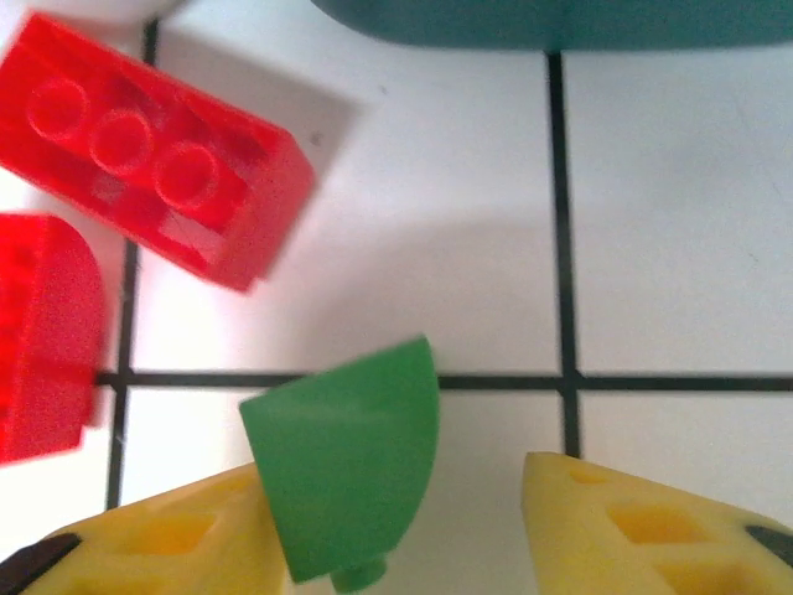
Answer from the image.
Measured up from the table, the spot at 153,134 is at 21 mm.
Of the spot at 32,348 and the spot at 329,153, the spot at 32,348 is higher.
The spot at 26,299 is 21 mm above the table.
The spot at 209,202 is 21 mm above the table.
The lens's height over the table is 106 mm.
